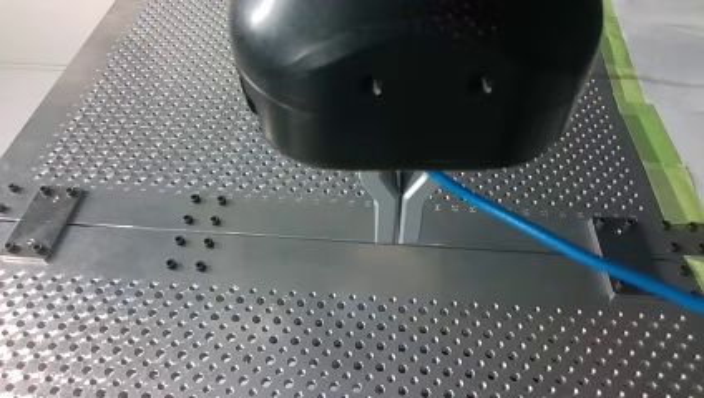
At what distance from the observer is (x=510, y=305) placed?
0.496m

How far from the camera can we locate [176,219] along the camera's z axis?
558 millimetres

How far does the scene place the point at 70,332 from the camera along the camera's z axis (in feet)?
1.551

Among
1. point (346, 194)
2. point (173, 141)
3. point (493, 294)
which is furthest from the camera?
point (173, 141)

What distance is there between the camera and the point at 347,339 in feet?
1.545

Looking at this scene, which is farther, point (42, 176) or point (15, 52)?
point (15, 52)

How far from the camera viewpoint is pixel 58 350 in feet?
1.514

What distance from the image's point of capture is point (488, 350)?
46.7cm

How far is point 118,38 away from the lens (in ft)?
2.575

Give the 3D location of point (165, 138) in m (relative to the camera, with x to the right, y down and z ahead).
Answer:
(-0.245, -0.097, 0.643)

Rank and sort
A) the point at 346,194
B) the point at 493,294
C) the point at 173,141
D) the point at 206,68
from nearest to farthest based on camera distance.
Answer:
the point at 493,294 → the point at 346,194 → the point at 173,141 → the point at 206,68

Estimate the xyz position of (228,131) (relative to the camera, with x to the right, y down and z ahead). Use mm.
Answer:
(-168, -107, 654)

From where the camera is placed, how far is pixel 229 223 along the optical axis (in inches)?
21.93

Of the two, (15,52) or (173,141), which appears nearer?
(173,141)

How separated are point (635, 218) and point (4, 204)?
0.708 meters

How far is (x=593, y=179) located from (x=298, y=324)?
1.280ft

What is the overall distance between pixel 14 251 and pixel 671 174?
0.746m

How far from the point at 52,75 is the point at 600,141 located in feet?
2.510

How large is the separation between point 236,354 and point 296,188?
209 millimetres

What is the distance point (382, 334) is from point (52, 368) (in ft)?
0.975

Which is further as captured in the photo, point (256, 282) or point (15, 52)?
point (15, 52)

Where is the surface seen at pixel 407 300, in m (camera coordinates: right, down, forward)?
(0.049, 0.085, 0.497)

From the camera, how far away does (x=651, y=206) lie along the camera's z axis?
0.580 meters
